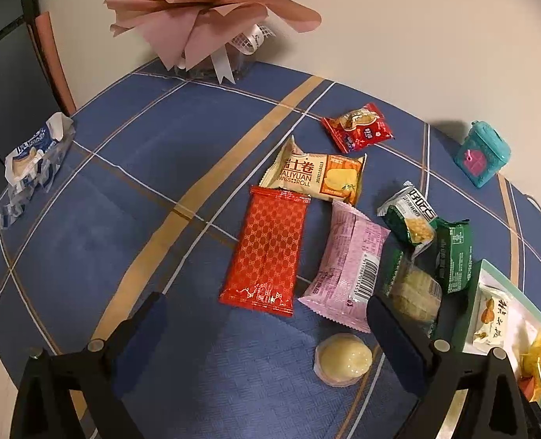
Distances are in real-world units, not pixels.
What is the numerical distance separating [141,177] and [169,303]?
0.157 m

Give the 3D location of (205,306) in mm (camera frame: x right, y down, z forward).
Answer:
(-55, 73, 189)

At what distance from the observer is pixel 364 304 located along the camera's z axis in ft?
0.565

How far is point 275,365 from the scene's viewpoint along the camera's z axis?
16.7 centimetres

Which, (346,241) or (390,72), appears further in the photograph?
(390,72)

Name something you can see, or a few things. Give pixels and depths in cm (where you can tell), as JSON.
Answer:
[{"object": "round jelly cup", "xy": [343, 359], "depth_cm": 14.2}, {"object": "teal toy box", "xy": [482, 154]}, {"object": "pink bouquet", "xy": [205, 5]}, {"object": "small red pack", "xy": [358, 127], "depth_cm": 28.6}, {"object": "pink packet", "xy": [350, 261], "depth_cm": 18.3}, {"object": "Swiss roll pack", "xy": [317, 173], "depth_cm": 22.8}]

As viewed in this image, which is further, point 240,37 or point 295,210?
point 240,37

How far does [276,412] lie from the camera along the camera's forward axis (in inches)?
5.72

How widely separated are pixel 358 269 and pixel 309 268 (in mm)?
48

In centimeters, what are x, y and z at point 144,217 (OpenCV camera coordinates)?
(-13.3, -0.3, 23.0)

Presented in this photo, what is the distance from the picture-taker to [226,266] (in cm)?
20.8

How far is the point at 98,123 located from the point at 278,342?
0.437 meters

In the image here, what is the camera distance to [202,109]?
33.2 cm

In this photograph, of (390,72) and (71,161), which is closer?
(71,161)

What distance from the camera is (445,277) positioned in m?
0.191

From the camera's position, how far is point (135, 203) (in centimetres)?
23.8

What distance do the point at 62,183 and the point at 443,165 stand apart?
581mm

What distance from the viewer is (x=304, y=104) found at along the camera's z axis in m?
0.350
